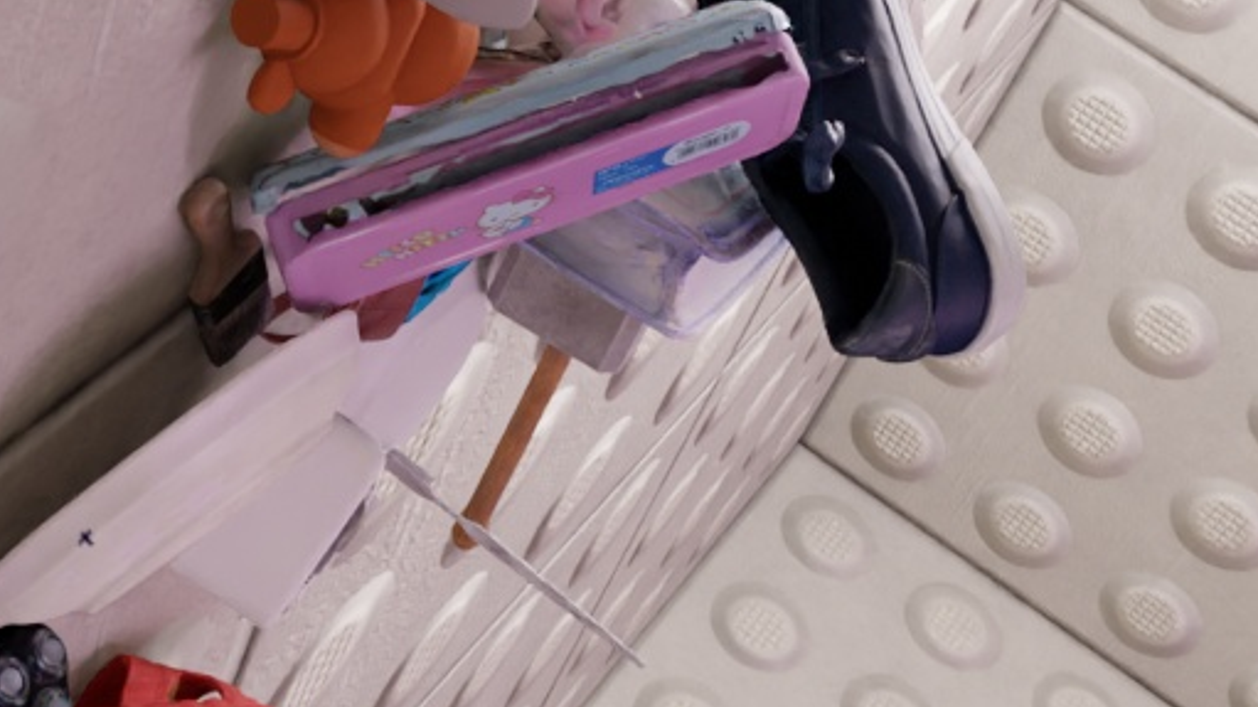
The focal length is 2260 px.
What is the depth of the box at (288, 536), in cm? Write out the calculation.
Edges: (205, 593), (375, 447)
Actual span across the line of sight ≈ 10.0 cm
Span in pixels = sqrt((375 - 205)^2 + (593 - 447)^2) = 224 px
Distance = focal length * actual span / span in pixels = 2260 * 10.0 / 224 = 100.9 cm
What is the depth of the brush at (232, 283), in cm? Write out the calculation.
Edges: (204, 177), (240, 354)
Actual span across the line of sight ≈ 7.1 cm
Span in pixels = sqrt((240 - 204)^2 + (354 - 177)^2) = 181 px
Distance = focal length * actual span / span in pixels = 2260 * 7.1 / 181 = 88.7 cm
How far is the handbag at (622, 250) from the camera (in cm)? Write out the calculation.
Edges: (464, 90), (775, 252)
Actual span across the line of sight ≈ 16.2 cm
Span in pixels = sqrt((775 - 464)^2 + (252 - 90)^2) = 351 px
Distance = focal length * actual span / span in pixels = 2260 * 16.2 / 351 = 104.3 cm
